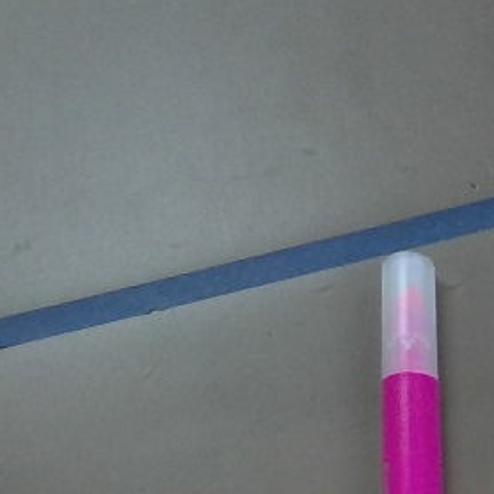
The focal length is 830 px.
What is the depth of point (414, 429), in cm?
21.7
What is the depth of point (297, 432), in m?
0.230
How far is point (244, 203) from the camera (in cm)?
26.2
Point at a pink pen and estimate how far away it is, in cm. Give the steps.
Pixel: (411, 391)
Edge pixels: (384, 472), (441, 472)
Size in the image = 441 - 384 = 57 px
Real size ≈ 1.5 cm
Depth = focal length · real size / size in the image = 830 · 1.5 / 57 = 21.8 cm
